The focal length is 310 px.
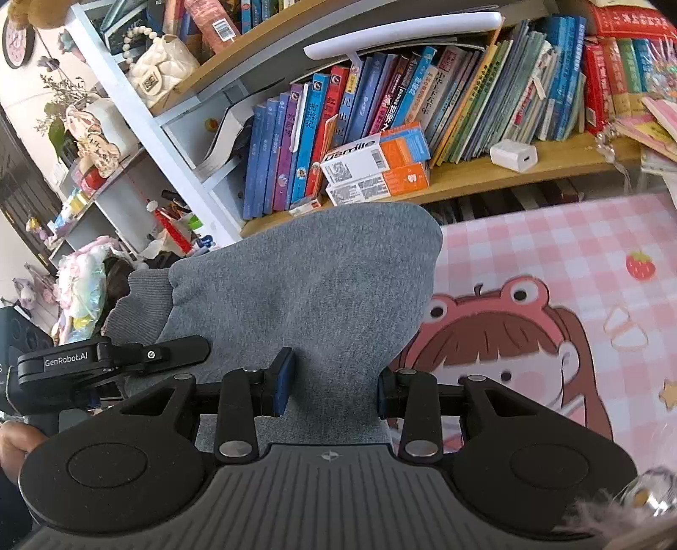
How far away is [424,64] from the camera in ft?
1.029

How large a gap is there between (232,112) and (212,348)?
367 millimetres

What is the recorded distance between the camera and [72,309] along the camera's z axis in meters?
0.568

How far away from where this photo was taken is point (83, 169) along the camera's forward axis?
0.553m

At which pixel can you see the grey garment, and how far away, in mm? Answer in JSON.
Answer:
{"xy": [305, 296], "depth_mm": 147}

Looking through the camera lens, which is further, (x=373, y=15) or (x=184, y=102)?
(x=184, y=102)

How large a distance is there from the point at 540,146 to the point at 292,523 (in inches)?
18.87

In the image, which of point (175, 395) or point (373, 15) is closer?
point (175, 395)

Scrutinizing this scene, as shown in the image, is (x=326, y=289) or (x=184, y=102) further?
(x=184, y=102)

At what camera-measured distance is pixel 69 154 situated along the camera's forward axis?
79.5cm

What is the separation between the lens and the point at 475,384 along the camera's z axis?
0.271 feet

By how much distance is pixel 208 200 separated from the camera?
1.585ft

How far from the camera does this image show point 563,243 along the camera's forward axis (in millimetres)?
268

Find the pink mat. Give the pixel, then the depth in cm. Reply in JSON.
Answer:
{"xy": [550, 262], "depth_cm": 26.2}

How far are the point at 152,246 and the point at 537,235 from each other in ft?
2.622

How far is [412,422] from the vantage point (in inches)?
2.63

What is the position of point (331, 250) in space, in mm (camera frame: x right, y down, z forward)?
(2, -15, 153)

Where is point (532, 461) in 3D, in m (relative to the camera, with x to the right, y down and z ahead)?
(0.040, 0.035, 0.045)

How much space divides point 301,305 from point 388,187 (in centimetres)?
31.0
